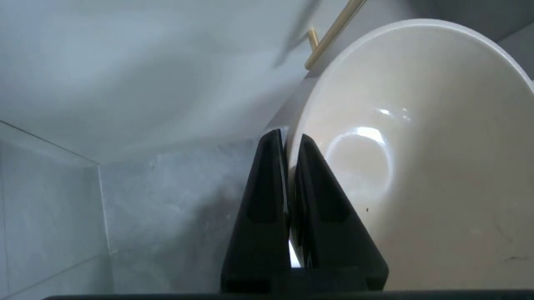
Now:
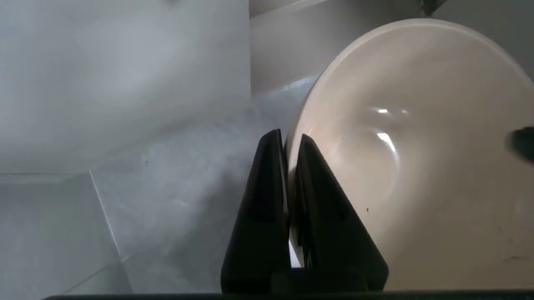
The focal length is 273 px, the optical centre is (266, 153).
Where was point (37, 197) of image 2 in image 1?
[63, 178]
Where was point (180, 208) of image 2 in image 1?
[174, 213]
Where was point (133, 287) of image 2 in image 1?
[116, 282]
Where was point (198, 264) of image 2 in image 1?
[180, 267]
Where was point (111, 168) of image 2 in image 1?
[119, 167]
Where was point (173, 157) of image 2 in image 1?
[177, 167]
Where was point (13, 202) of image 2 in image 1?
[49, 178]
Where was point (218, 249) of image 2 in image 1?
[201, 255]
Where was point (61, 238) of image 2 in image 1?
[73, 220]
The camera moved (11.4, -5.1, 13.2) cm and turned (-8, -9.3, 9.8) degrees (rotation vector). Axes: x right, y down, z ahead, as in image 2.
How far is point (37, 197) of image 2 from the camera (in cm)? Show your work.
Match in image 1: (63, 178)
Lens distortion: small
With the camera's turn undone = (63, 178) rotated by (8, 9.3, -9.8) degrees = (130, 166)
Parallax in x = 130 - 37 = 93 px
Pixels from centre = 130 - 266 = -136 px
Depth = (focal length · move right - pixels from centre · move ahead) / parallax = (273 · 11.4 - (-136) · 13.2) / 93 = (3112.2 - (-1795.2)) / 93 = 4907.4 / 93 = 52.8 cm
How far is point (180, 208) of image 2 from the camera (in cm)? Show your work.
Match in image 1: (174, 213)
Lens distortion: small
With the camera's turn undone = (174, 213) rotated by (8, 9.3, -9.8) degrees = (230, 183)
Parallax in x = 230 - 180 = 50 px
Pixels from centre = 230 - 266 = -36 px
Depth = (focal length · move right - pixels from centre · move ahead) / parallax = (273 · 11.4 - (-36) · 13.2) / 50 = (3112.2 - (-475.2)) / 50 = 3587.4 / 50 = 71.7 cm
